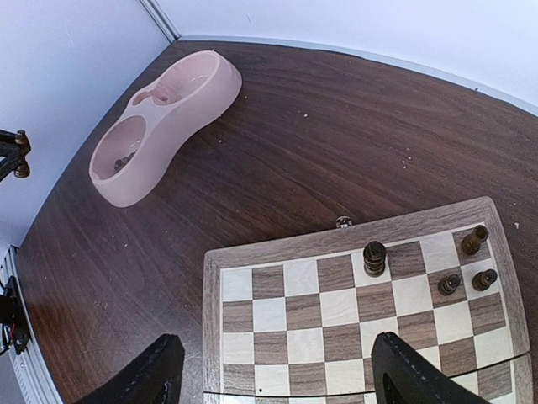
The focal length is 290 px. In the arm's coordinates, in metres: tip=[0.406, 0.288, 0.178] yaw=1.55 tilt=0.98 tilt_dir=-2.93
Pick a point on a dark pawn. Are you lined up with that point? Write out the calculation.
Dark pawn: pixel (482, 279)
Going straight down, the gripper lands at: (334, 349)
Error right in the image ≈ 0.122 m
Error up in the image ≈ 0.033 m
Image right, in the arm's axes = (cos(yaw), sin(yaw)) = (cos(1.55), sin(1.55)) = (0.021, 1.000)
Image up, in the arm's axes = (-sin(yaw), cos(yaw)) = (-1.000, 0.021)
Move = error right × image right + error up × image up = 0.122 × (0.021, 1.000) + 0.033 × (-1.000, 0.021) = (-0.030, 0.123) m
Target = tip + move = (0.406, 0.288) + (-0.030, 0.123) = (0.376, 0.411) m
Distance to move = √((-0.030)² + 0.123²) = 0.127 m
Lined up (within 0.02 m)? 0.127 ≥ 0.02, so no
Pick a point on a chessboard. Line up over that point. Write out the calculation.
Chessboard: pixel (296, 313)
Going straight down, the gripper lands at: (334, 349)
Error right in the image ≈ -0.032 m
Error up in the image ≈ 0.032 m
Image right, in the arm's axes = (cos(yaw), sin(yaw)) = (cos(1.55), sin(1.55)) = (0.021, 1.000)
Image up, in the arm's axes = (-sin(yaw), cos(yaw)) = (-1.000, 0.021)
Move = error right × image right + error up × image up = -0.032 × (0.021, 1.000) + 0.032 × (-1.000, 0.021) = (-0.033, -0.031) m
Target = tip + move = (0.406, 0.288) + (-0.033, -0.031) = (0.373, 0.257) m
Distance to move = √((-0.033)² + (-0.031)²) = 0.045 m
Lined up before moving (within 0.02 m)? 0.045 ≥ 0.02, so no
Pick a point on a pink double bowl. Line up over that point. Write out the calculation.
Pink double bowl: pixel (154, 118)
Going straight down, the gripper lands at: (334, 349)
Error right in the image ≈ -0.224 m
Error up in the image ≈ 0.302 m
Image right, in the arm's axes = (cos(yaw), sin(yaw)) = (cos(1.55), sin(1.55)) = (0.021, 1.000)
Image up, in the arm's axes = (-sin(yaw), cos(yaw)) = (-1.000, 0.021)
Move = error right × image right + error up × image up = -0.224 × (0.021, 1.000) + 0.302 × (-1.000, 0.021) = (-0.307, -0.218) m
Target = tip + move = (0.406, 0.288) + (-0.307, -0.218) = (0.099, 0.070) m
Distance to move = √((-0.307)² + (-0.218)²) = 0.377 m
Lined up before moving (within 0.02 m)? 0.377 ≥ 0.02, so no
